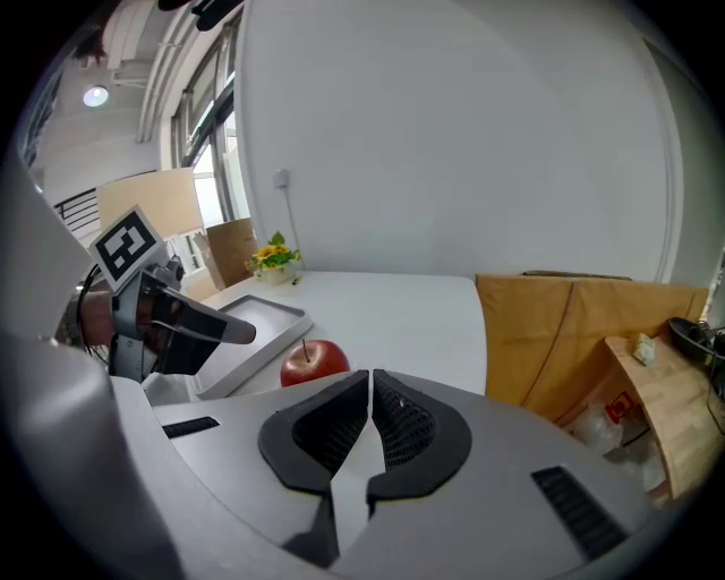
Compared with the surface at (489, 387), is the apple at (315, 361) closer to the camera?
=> Yes.
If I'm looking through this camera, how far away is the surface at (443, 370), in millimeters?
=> ~208 mm.
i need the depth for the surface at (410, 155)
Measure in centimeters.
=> ~50.2 cm.
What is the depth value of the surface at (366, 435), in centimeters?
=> ~14.9 cm.
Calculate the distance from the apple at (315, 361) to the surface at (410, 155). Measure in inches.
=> ~26.5 in.
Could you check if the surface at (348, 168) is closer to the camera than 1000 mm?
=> Yes.
